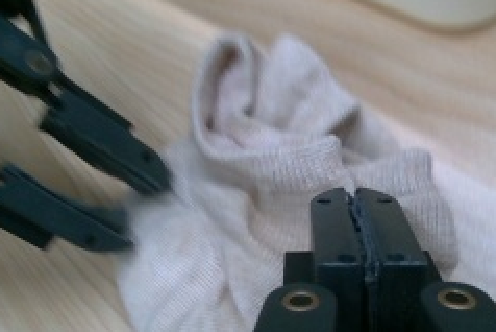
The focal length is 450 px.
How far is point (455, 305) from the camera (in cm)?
6.4
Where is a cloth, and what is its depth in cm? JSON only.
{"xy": [286, 140], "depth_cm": 11.5}
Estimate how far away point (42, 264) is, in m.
0.15
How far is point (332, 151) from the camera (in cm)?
10.7
